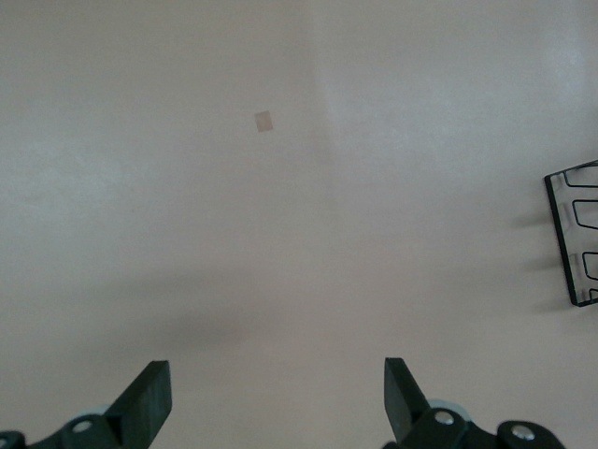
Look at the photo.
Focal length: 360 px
Report the depth value at point <297, 34>. Roughly is fine.
around 0.55 meters
In this picture, how far from the camera is the cup holder at <573, 234>? Roughly is fine.
around 0.59 meters
Give me the depth of point <135, 368>. Roughly is fine.
around 0.60 meters
Given 1 meter, is point <384, 330> nearer the camera than that?
yep
The cup holder at <573, 234> and point <352, 295>: distance? Roughly is fine.
around 0.38 meters
How far is point <308, 257> from me, looking through this camera? Roughly is fine.
around 0.59 meters
Point <352, 295> is how far from the camera? Roughly is fine.
around 0.59 meters
Depth estimate for point <223, 436>, please. Roughly is fine.
around 0.61 meters
